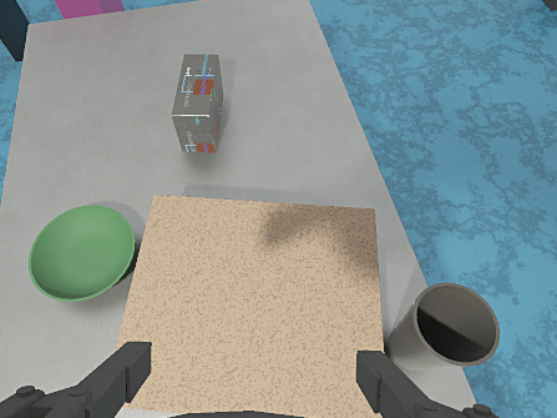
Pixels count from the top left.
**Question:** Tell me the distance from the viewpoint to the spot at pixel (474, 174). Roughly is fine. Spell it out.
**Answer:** one hundred thirty-nine centimetres

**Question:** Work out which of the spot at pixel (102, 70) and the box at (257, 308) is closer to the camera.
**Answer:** the box at (257, 308)

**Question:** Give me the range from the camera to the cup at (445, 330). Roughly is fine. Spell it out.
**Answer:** thirty-eight centimetres

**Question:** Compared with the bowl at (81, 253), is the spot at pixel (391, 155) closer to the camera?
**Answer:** no

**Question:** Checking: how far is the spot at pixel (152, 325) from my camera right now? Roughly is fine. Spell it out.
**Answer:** thirty-three centimetres

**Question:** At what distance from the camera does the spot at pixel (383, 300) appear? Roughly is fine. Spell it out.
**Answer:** forty-four centimetres

